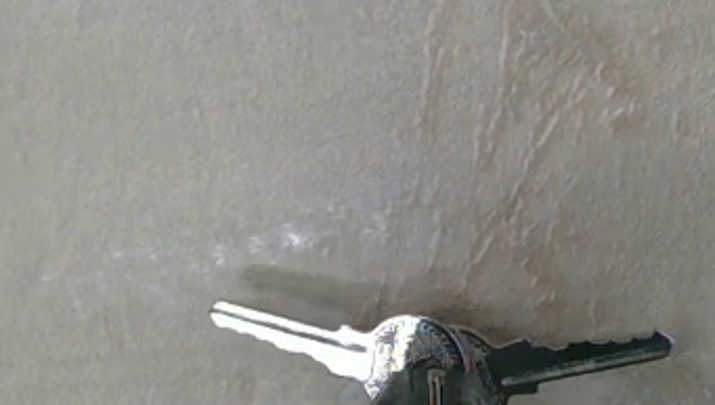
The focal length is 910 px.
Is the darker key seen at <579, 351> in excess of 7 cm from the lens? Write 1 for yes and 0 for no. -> 1
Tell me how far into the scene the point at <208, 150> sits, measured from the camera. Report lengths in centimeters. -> approximately 16 cm
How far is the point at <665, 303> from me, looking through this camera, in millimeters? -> approximately 147 mm
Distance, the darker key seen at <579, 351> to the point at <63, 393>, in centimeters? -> approximately 10 cm
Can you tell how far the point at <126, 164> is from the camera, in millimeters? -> approximately 163 mm
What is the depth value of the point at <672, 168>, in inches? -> approximately 5 in
